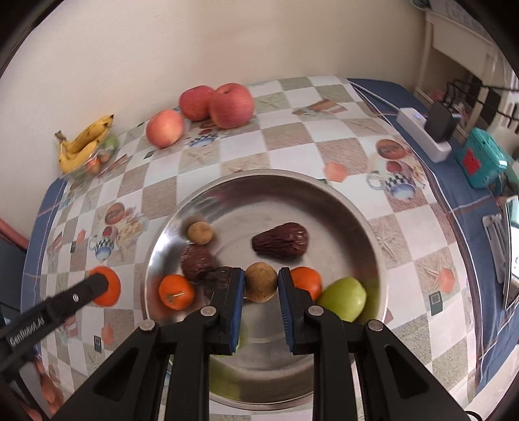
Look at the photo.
The small brown fruit at <200, 233> width, in cm? Number only.
2.6

What distance is there between the small brown fruit at <200, 233> and the steel bowl at <262, 377>, in cm? Number only.
15.9

